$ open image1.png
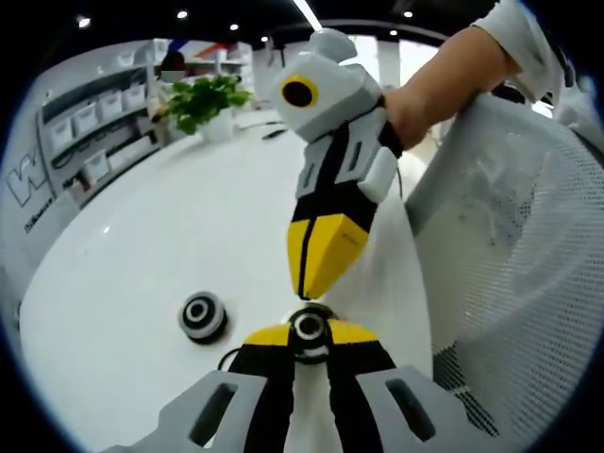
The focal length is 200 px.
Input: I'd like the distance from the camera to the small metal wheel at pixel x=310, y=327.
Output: about 12.2cm
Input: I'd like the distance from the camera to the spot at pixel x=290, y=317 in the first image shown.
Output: about 12.9cm
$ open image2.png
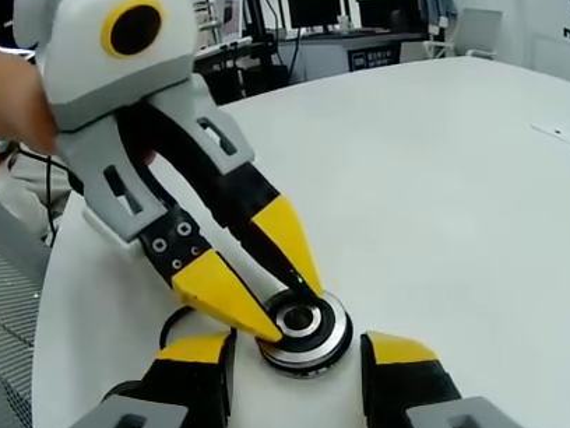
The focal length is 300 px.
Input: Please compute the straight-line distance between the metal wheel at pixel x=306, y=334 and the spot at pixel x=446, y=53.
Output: about 249.2cm
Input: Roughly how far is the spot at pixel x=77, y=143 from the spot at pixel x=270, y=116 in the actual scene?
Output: about 34.9cm
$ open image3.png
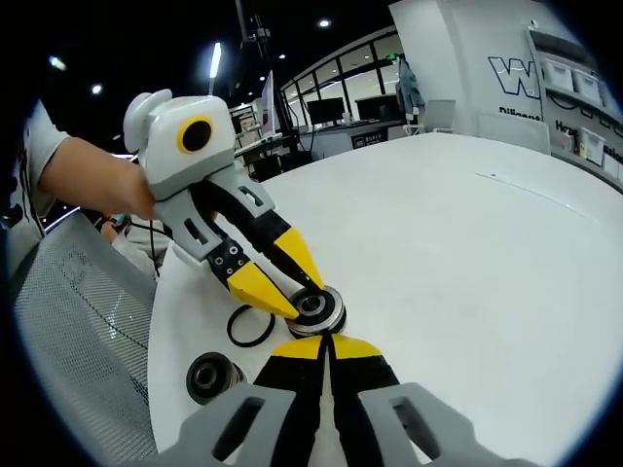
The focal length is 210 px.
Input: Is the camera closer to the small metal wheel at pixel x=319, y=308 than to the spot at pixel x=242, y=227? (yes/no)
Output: yes
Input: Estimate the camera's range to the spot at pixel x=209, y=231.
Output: about 12.5cm
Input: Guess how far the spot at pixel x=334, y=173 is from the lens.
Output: about 45.8cm
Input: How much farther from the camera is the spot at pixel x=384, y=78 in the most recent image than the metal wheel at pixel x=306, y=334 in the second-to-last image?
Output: 254.5cm
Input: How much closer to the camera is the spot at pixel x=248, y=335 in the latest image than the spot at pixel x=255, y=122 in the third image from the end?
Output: 79.2cm
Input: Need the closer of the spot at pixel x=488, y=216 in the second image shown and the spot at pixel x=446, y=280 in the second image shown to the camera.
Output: the spot at pixel x=446, y=280 in the second image shown
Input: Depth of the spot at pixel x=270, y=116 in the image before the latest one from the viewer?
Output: about 42.7cm
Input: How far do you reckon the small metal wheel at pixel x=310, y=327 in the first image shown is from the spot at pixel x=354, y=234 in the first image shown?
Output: about 6.7cm
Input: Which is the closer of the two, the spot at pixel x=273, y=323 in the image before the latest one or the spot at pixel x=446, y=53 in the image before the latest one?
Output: the spot at pixel x=273, y=323 in the image before the latest one
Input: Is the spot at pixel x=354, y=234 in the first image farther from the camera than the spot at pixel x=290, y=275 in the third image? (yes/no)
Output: no
